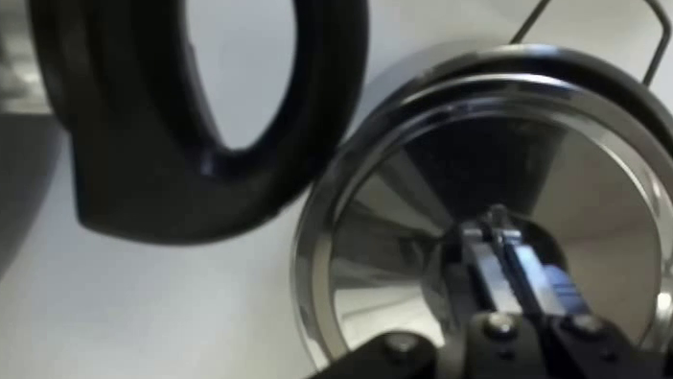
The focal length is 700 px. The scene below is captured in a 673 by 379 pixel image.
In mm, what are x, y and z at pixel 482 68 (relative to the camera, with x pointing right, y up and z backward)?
(38, 31, -181)

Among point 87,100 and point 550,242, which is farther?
point 550,242

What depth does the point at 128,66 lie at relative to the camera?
12.0 cm

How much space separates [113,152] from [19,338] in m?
0.166

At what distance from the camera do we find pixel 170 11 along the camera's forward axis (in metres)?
0.121

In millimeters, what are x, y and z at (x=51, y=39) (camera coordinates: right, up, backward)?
(-48, 25, -123)

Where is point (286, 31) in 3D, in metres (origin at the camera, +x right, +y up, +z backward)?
(-0.016, 0.050, -0.225)

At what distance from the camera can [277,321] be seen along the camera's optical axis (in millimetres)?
258

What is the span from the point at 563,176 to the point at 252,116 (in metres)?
0.103

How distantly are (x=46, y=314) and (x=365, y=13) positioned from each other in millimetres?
194

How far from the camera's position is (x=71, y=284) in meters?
0.255

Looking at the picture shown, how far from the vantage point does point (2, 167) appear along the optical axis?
15.9 cm

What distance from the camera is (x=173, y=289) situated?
255 mm

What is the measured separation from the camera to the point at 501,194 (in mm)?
184

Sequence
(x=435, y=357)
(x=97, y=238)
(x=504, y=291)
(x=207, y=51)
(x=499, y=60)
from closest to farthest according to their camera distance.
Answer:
(x=435, y=357) < (x=504, y=291) < (x=499, y=60) < (x=207, y=51) < (x=97, y=238)

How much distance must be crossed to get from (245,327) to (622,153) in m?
0.146

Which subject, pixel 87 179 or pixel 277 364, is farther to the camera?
pixel 277 364

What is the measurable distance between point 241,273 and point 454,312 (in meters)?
0.113

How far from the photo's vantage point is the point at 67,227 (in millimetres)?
248

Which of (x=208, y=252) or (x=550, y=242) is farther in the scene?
(x=208, y=252)

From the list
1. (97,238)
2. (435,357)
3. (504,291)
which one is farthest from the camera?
(97,238)

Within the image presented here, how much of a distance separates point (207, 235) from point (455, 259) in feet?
0.234

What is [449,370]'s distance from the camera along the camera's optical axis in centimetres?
12.1
